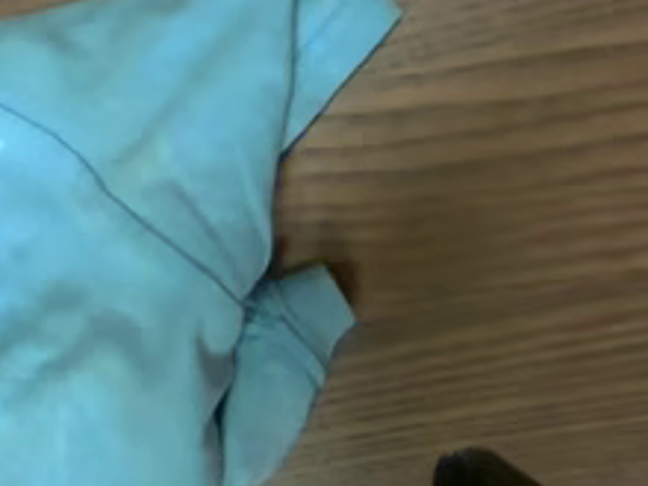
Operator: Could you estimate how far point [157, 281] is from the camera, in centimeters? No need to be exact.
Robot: About 28 cm
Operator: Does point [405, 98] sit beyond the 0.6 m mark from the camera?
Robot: Nope
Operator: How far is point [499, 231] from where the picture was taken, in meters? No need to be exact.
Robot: About 0.30 m
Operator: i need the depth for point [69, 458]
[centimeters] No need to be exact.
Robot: About 28 cm
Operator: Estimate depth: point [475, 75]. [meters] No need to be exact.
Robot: About 0.29 m
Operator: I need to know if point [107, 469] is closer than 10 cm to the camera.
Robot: Nope
